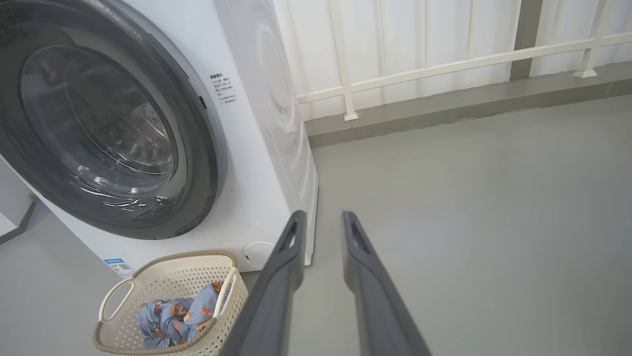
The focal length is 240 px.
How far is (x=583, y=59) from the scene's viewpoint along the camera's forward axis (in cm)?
101.3

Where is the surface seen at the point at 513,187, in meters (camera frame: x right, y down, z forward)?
(0.559, 0.029, 0.673)

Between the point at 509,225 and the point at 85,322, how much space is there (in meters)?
1.152

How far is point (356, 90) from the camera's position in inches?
46.81

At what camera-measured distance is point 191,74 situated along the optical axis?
36.4 cm

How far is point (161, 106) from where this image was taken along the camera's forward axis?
0.392 m

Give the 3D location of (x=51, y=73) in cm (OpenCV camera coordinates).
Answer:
(-45.8, -18.0, 38.9)

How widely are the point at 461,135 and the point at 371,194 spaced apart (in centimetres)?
50.0

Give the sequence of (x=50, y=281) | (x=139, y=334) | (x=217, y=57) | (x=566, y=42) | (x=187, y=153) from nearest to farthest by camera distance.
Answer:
1. (x=217, y=57)
2. (x=187, y=153)
3. (x=139, y=334)
4. (x=50, y=281)
5. (x=566, y=42)

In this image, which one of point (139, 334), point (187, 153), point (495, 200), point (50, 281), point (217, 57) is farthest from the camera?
point (50, 281)

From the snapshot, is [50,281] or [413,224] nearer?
[413,224]

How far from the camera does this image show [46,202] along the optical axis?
0.538 metres

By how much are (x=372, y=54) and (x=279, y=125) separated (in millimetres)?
838

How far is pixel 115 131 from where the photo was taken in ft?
1.616

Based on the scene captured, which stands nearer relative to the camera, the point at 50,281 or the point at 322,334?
the point at 322,334

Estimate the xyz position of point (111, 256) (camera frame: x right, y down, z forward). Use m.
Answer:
(-0.551, 0.213, 0.632)

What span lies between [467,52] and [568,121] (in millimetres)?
489

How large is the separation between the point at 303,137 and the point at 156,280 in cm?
55.5

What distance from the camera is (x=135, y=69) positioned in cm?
35.5

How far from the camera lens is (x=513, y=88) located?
109.2 centimetres

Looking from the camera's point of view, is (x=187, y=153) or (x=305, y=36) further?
(x=305, y=36)

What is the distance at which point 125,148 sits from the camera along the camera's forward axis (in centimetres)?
51.5

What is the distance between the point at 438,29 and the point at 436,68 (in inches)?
6.30
